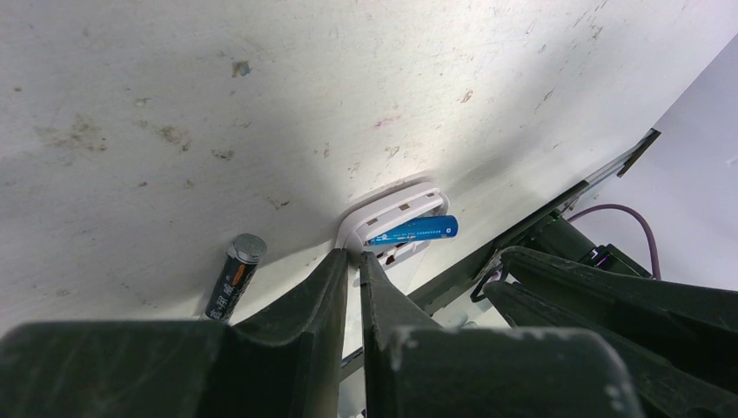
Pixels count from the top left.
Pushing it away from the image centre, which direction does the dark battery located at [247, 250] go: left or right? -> Left.
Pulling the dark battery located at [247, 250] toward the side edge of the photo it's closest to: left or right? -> Left.
